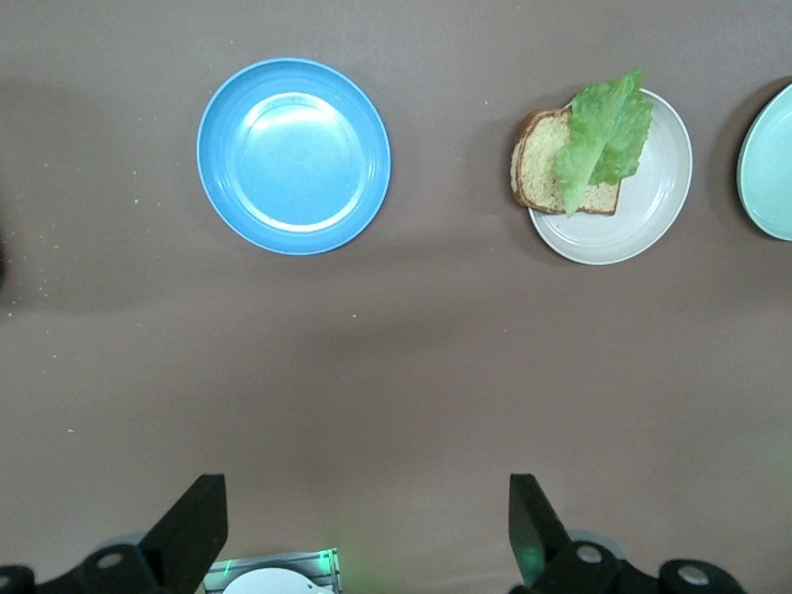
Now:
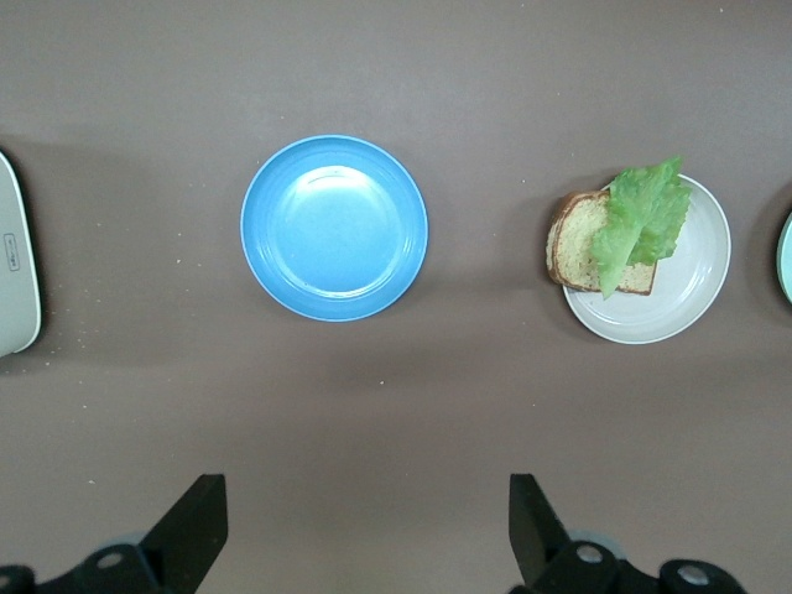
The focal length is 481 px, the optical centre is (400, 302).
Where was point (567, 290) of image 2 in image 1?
[533, 212]
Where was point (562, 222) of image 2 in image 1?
[525, 141]
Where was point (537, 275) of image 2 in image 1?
[503, 199]
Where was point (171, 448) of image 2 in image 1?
[148, 393]
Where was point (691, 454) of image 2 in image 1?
[656, 370]
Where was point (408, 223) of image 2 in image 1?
[371, 150]
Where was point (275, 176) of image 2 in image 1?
[229, 105]
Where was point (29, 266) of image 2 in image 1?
out of view
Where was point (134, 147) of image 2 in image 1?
[75, 80]
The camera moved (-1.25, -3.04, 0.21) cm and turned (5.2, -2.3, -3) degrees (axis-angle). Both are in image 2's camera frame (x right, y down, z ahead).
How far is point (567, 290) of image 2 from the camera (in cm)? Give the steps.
Same point in image 1: (533, 212)
Lens distortion: small
With the camera's turn undone = (533, 212) rotated by (-5.2, 2.3, 3) degrees = (556, 263)
Shift in y = 263 − 290 = -27 px
Pixels from centre = 263 − 302 = -39 px
Depth = (focal length × move down − pixels from centre × move ahead) / shift = (481 × (-3.04) − (-39) × 0.21) / (-27) = (-1462.24 − (-8.19)) / (-27) = -1454.05 / (-27) = 53.9 cm
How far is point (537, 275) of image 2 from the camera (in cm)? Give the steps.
Same point in image 1: (503, 199)
Lens distortion: small
With the camera's turn undone = (503, 199) rotated by (-5.2, 2.3, 3) degrees = (526, 249)
Shift in y = 249 − 275 = -26 px
Pixels from centre = 249 − 302 = -53 px
Depth = (focal length × move down − pixels from centre × move ahead) / shift = (481 × (-3.04) − (-53) × 0.21) / (-26) = (-1462.24 − (-11.13)) / (-26) = -1451.11 / (-26) = 55.8 cm
